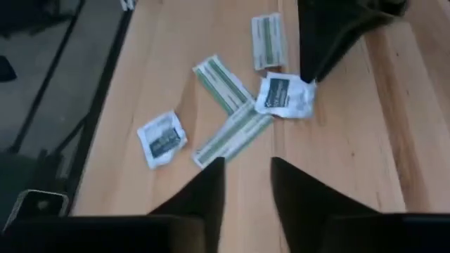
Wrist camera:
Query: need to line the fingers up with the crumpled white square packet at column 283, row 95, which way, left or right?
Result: right
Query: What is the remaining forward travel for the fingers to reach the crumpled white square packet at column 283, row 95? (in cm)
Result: ~13.6 cm
